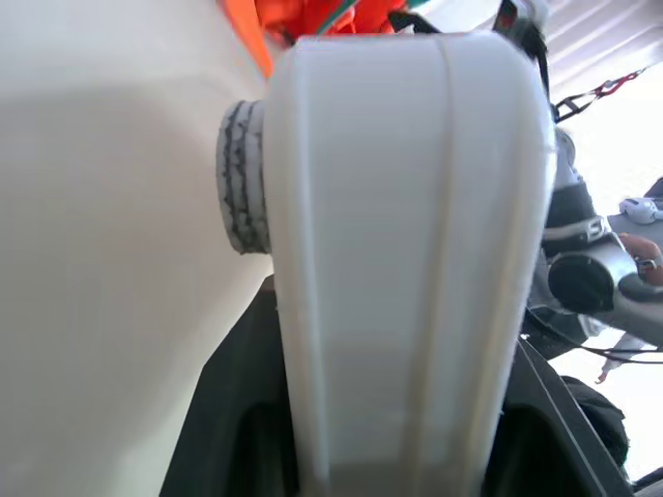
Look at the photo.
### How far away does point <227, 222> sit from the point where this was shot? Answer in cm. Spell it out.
Six centimetres.

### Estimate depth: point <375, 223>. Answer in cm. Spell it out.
Five centimetres.

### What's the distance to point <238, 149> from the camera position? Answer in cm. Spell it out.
Six centimetres.

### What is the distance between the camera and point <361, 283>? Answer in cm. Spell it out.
Six centimetres.

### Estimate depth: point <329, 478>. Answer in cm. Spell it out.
Six centimetres.

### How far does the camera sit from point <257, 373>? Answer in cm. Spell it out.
Six centimetres.

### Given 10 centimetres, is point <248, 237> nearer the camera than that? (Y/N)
Y.

